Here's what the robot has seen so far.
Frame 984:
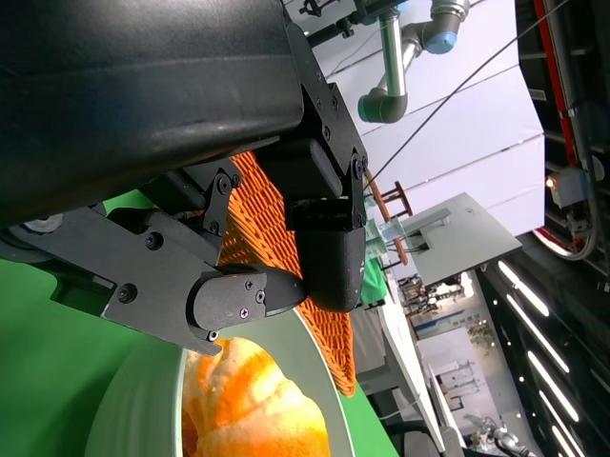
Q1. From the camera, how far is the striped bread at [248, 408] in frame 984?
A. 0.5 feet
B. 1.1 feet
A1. A

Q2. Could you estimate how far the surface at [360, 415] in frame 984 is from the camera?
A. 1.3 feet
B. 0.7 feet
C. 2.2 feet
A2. C

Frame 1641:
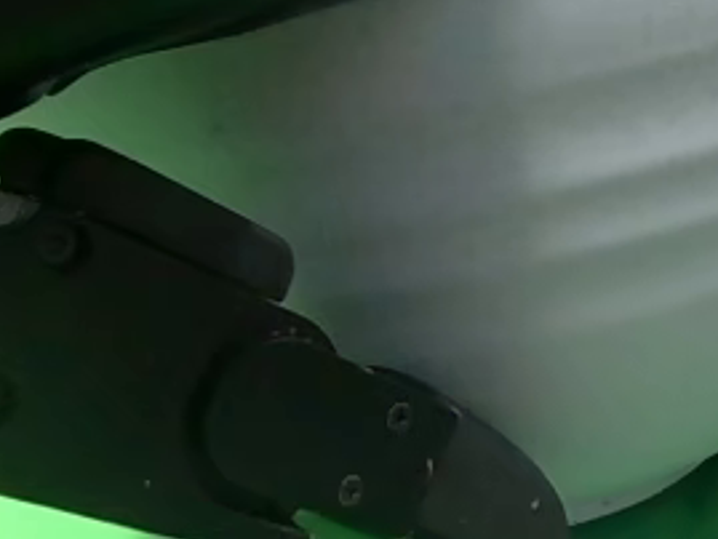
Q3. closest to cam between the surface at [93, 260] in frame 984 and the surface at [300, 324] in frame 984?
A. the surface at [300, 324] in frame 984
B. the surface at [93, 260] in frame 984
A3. B

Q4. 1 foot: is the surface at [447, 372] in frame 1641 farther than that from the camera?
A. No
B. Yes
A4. A

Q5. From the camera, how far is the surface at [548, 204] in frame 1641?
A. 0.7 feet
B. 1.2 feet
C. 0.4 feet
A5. C

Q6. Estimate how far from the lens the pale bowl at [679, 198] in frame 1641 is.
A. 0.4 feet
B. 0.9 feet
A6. A

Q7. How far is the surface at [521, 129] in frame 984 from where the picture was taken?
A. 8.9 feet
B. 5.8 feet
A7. B

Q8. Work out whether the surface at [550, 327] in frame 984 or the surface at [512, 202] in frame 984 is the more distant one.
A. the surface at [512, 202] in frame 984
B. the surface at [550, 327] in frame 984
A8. B

